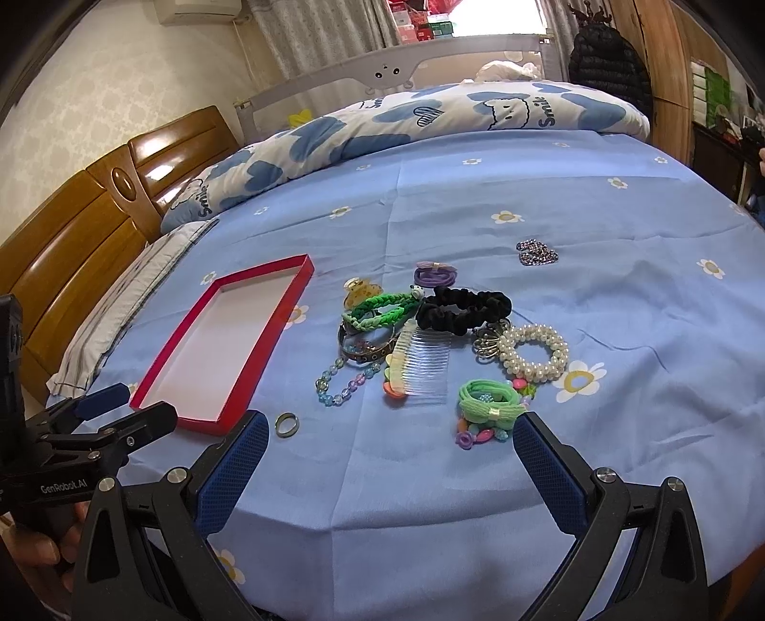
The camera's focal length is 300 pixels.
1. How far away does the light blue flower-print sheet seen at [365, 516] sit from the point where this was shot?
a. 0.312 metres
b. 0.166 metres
b. 0.166 metres
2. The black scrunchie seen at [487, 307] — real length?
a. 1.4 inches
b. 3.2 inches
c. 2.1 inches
b. 3.2 inches
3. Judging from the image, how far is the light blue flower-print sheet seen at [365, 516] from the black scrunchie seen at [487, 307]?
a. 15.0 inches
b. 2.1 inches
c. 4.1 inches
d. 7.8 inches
d. 7.8 inches
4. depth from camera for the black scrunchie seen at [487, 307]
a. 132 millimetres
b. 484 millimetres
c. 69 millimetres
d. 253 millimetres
d. 253 millimetres
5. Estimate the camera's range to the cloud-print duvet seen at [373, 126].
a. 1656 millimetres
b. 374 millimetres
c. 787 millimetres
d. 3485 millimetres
c. 787 millimetres
